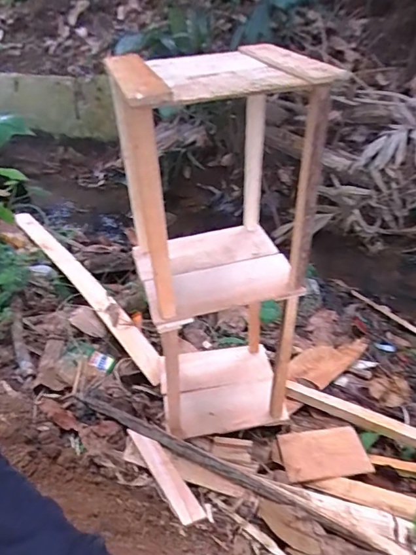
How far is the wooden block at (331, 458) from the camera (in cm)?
78.1
